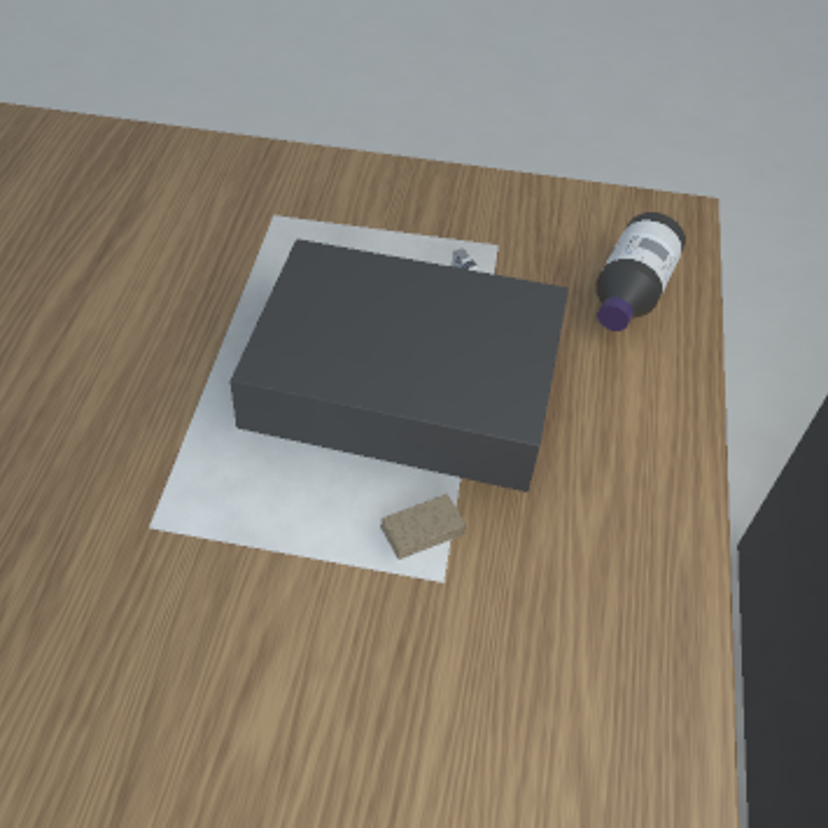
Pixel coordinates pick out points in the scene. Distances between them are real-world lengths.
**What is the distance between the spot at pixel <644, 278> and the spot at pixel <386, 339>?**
25.8 cm.

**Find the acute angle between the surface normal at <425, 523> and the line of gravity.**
1°.

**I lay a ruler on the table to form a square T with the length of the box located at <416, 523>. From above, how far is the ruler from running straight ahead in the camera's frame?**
26°.

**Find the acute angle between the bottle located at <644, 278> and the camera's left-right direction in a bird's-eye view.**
64°.

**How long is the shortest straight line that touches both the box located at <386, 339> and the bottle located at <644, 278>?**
3.3 cm.

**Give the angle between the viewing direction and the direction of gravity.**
39°.

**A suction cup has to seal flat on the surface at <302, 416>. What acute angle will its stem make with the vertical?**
90°.

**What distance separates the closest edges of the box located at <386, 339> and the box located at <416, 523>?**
2.9 cm.

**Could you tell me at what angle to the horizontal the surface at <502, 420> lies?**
0°.

